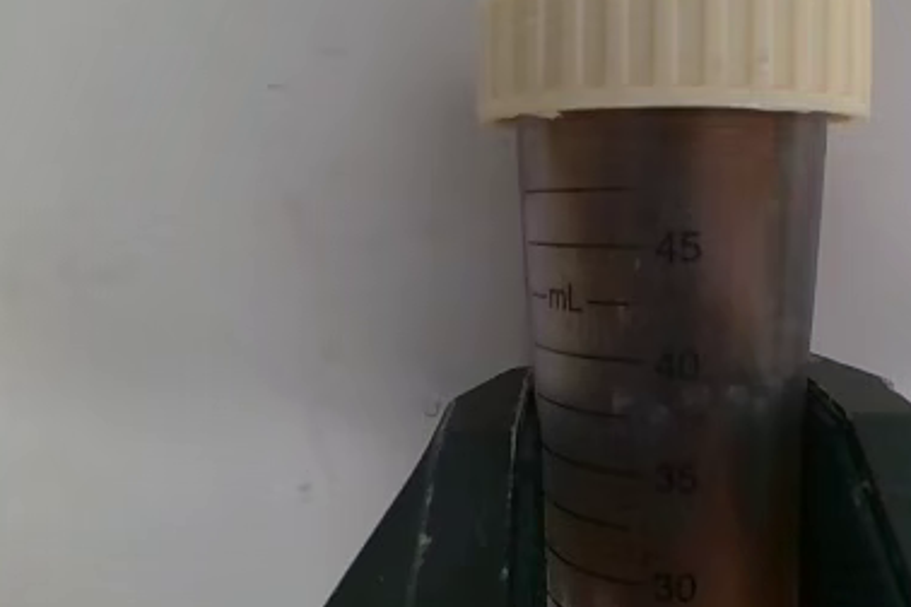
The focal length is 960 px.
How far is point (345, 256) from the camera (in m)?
0.103
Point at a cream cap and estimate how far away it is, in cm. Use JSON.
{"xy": [663, 25], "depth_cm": 6.9}
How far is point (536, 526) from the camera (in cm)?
7.8
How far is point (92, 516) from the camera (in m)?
0.110
